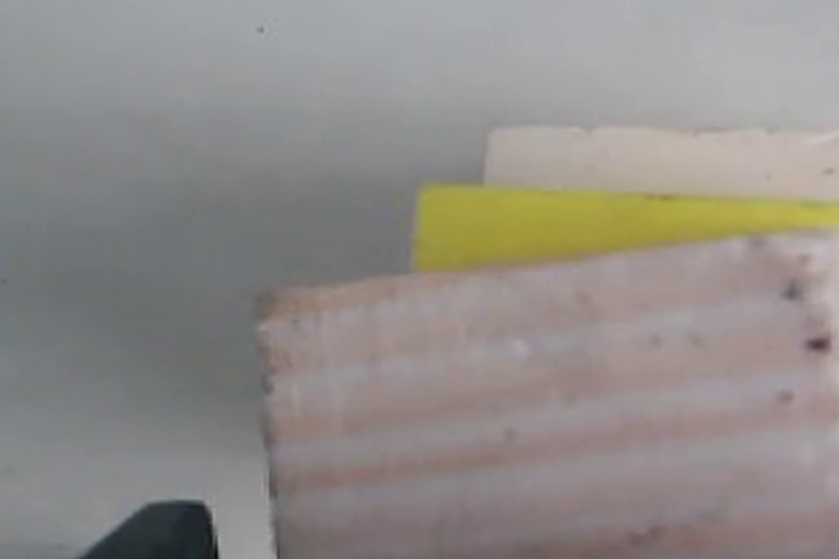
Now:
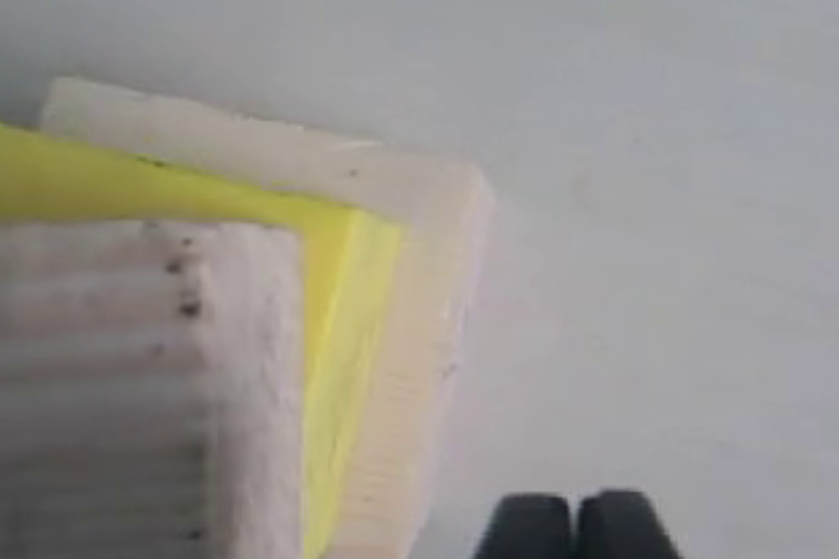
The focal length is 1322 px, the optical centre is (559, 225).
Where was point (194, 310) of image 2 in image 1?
[824, 344]
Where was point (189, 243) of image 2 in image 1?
[806, 260]
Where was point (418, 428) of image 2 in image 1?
out of view
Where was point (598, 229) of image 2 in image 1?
out of view
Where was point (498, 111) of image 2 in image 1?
out of view
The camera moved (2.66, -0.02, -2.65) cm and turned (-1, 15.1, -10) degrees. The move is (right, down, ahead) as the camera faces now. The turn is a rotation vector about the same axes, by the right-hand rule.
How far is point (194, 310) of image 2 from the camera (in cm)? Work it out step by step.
Same point in image 1: (824, 344)
Lens distortion: small
With the camera's turn undone = (824, 344) rotated by (1, -15.1, 10) degrees = (451, 332)
Parallax in x = 451 − 194 = 257 px
Pixels from centre = 451 − 559 = -108 px
Depth = (focal length × move right − pixels from centre × move ahead) ÷ parallax = (1322 × 2.66 − (-108) × (-2.65)) ÷ 257 = (3516.52 − 286.2) ÷ 257 = 3230.32 ÷ 257 = 12.6 cm
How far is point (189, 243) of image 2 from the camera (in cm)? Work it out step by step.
Same point in image 1: (806, 260)
Lens distortion: small
With the camera's turn undone = (806, 260) rotated by (1, -15.1, 10) degrees = (449, 248)
Parallax in x = 449 − 189 = 260 px
Pixels from centre = 449 − 559 = -110 px
Depth = (focal length × move right − pixels from centre × move ahead) ÷ parallax = (1322 × 2.66 − (-110) × (-2.65)) ÷ 260 = (3516.52 − 291.5) ÷ 260 = 3225.02 ÷ 260 = 12.4 cm
